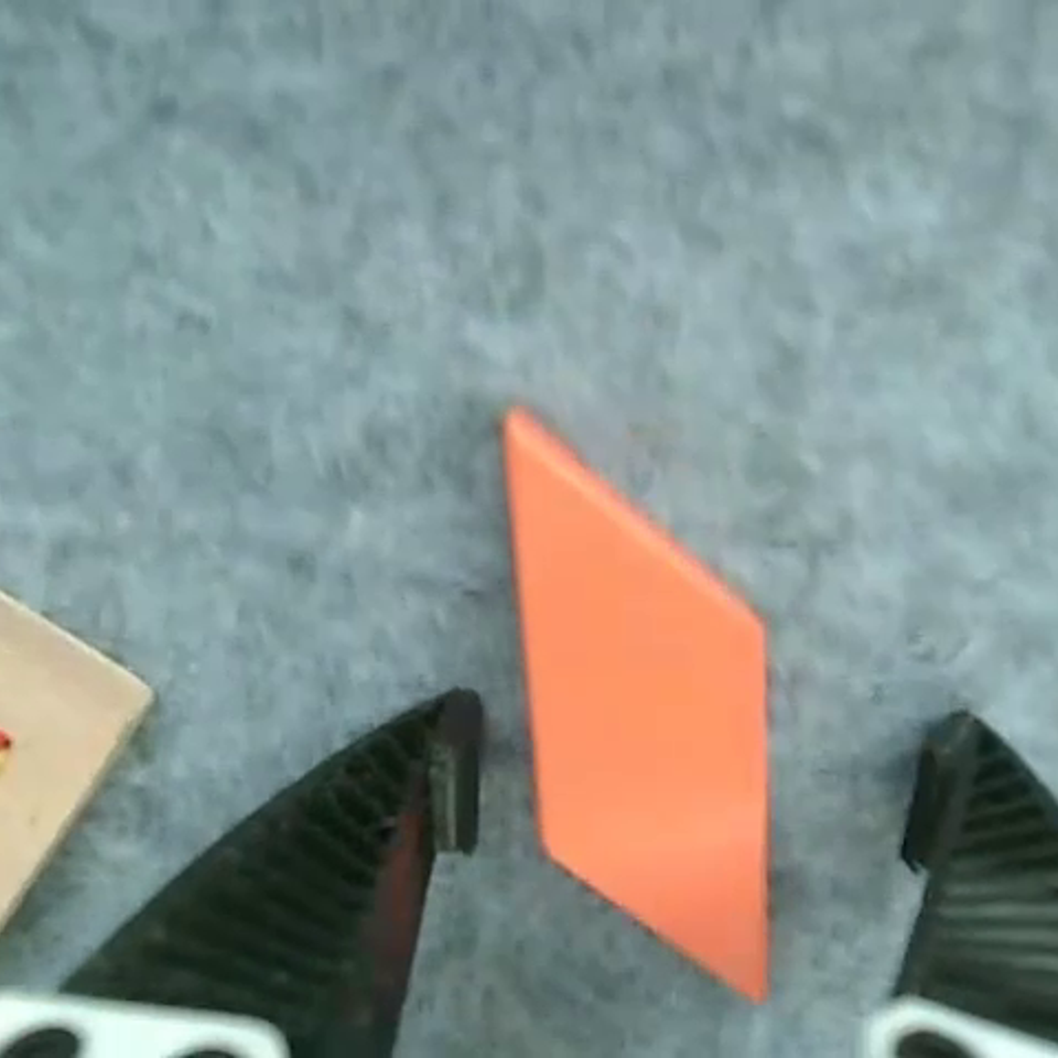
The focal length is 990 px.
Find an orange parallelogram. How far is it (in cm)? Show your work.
Pixel: (644, 655)
Endpoints: (531, 715), (766, 692)
Apparent span = sqrt((766 - 531)^2 + (715 - 692)^2) = 236 px
Actual span ≈ 2.5 cm
Depth = focal length * actual span / apparent span = 990 * 2.5 / 236 = 10.5 cm
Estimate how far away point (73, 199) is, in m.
0.10
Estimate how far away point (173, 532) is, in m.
0.11
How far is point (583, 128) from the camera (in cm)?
9.9
